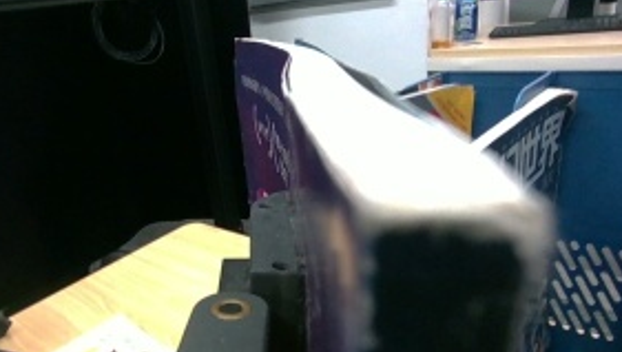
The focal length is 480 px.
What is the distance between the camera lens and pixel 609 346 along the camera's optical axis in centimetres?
41.4

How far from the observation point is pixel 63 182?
5.112ft

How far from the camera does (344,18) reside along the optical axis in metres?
1.67

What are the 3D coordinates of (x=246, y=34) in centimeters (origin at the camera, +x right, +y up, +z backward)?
(-21.6, 46.9, -160.9)

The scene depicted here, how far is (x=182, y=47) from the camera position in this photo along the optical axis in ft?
5.71

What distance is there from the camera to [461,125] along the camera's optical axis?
41.3cm

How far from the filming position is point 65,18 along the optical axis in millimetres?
1461

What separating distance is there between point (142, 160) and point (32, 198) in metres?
0.44

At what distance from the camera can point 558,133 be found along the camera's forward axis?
369 mm

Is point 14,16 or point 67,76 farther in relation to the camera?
point 67,76

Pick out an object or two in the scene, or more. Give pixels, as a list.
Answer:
- purple book (397, 178)

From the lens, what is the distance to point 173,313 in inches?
22.99

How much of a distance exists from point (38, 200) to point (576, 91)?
1.57 m

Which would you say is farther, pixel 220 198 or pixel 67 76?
pixel 220 198

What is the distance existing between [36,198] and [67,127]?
254 millimetres

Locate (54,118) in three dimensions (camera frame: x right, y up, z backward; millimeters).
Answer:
(-828, 187, -1487)

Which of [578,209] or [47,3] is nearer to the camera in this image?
[578,209]

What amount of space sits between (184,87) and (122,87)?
0.24 meters
